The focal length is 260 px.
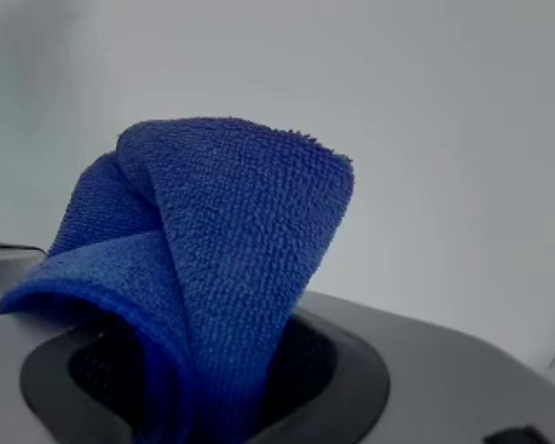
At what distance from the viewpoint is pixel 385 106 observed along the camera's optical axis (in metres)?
0.340

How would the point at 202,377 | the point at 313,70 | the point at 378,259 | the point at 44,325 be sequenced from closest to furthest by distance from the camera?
the point at 44,325
the point at 202,377
the point at 313,70
the point at 378,259

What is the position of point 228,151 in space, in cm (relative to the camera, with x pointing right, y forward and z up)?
(-1.5, 7.8, 2.2)

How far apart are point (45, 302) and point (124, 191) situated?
0.051 m

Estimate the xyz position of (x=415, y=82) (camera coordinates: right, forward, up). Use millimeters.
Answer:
(200, 322, 179)

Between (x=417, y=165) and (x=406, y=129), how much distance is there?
2.16 inches

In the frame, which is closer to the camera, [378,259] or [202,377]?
[202,377]

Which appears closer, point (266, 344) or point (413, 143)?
point (266, 344)

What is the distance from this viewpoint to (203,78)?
1.071ft

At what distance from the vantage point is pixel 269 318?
77mm

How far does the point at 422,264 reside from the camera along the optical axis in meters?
0.433

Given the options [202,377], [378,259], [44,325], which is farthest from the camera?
[378,259]

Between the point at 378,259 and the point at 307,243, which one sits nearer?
the point at 307,243

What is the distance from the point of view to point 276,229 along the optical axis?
7.5 cm

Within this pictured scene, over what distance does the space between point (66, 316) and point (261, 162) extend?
0.077m

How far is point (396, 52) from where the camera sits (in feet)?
1.011

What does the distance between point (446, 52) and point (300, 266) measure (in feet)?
1.338

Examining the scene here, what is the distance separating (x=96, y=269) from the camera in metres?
0.066

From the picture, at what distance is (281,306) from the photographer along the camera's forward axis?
0.254 feet

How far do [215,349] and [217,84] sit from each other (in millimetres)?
353

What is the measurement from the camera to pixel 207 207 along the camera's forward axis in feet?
0.250

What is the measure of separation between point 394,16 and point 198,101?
0.307 metres

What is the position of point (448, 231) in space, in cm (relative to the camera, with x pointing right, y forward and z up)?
(27.2, 41.0, -2.5)
